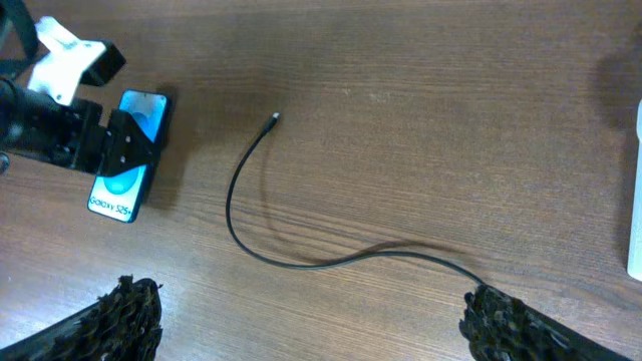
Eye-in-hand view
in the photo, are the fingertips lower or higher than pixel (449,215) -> Lower
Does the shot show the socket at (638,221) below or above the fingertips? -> Above
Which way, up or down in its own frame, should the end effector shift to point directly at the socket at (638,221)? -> Down
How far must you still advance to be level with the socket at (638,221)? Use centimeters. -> Approximately 15.6 cm
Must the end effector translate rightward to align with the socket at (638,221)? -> Yes
